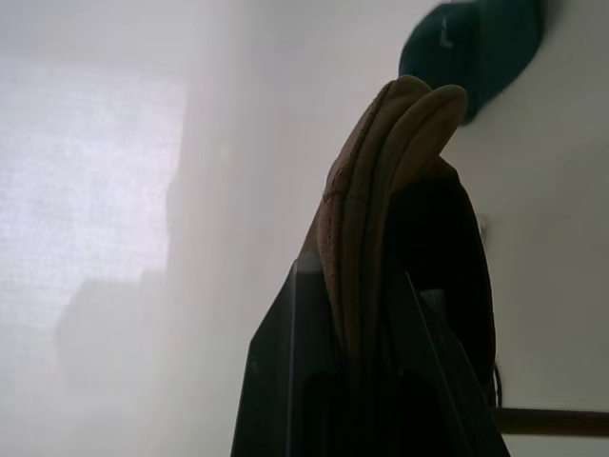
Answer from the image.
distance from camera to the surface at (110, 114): 56.4 cm
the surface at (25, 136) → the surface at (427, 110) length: 64.8 cm
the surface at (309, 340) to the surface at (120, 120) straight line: 60.9 cm
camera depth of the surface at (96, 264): 59.9 cm
